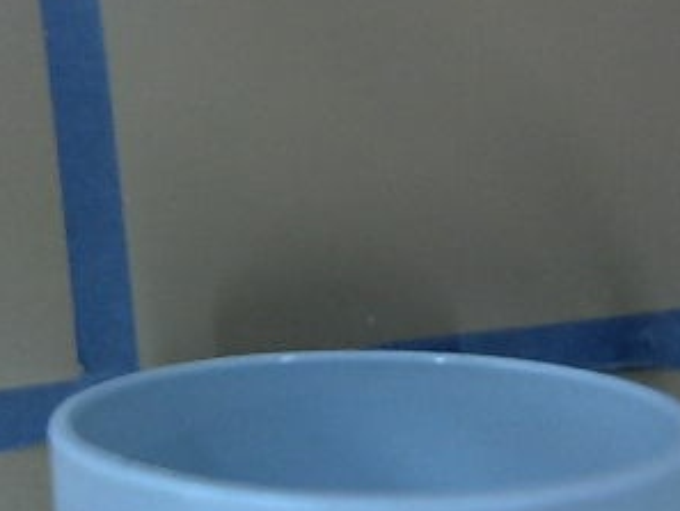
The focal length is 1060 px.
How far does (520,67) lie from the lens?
0.176m

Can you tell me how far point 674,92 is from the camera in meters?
0.176

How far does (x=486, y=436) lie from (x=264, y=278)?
43 mm

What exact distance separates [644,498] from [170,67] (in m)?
0.100

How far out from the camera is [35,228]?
0.571 feet

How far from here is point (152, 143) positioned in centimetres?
17.4

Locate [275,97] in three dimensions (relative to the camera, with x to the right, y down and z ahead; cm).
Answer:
(-1.1, -2.6, 17.5)

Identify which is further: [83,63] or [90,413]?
[83,63]

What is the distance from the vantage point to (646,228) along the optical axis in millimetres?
176

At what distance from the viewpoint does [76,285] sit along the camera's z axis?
174 millimetres

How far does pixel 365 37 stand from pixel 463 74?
17mm

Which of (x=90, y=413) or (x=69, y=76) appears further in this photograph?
(x=69, y=76)

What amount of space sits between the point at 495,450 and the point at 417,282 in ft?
0.096

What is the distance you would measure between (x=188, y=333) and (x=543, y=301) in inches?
2.30

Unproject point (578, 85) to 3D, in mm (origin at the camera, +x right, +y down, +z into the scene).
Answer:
(39, -28, 176)

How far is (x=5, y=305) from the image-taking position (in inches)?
6.85

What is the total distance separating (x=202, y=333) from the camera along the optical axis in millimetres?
175

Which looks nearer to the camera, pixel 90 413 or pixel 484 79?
pixel 90 413

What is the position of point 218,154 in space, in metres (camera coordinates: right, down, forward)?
(-0.020, -0.017, 0.175)

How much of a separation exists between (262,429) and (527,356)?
4.5cm

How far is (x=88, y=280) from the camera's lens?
174mm
